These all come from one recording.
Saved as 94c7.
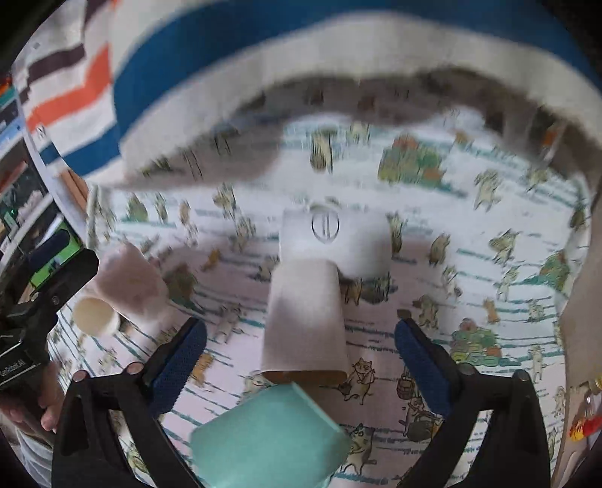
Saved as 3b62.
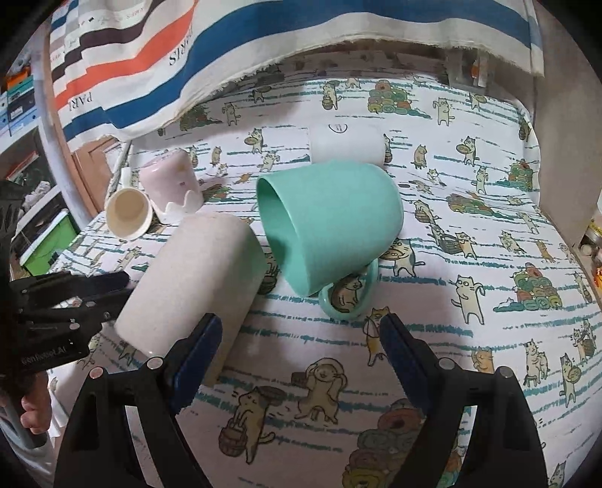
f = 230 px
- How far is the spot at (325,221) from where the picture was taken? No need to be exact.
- 128 mm.
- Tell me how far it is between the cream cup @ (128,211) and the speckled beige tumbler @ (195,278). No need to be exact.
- 279 mm.
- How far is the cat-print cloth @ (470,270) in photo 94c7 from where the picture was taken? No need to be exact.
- 245 mm.
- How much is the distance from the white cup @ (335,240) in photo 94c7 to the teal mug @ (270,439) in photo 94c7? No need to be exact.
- 174 mm.
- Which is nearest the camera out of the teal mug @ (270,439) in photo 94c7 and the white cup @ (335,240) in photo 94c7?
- The teal mug.
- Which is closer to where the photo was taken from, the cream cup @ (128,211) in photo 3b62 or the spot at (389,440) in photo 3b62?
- The spot at (389,440) in photo 3b62.
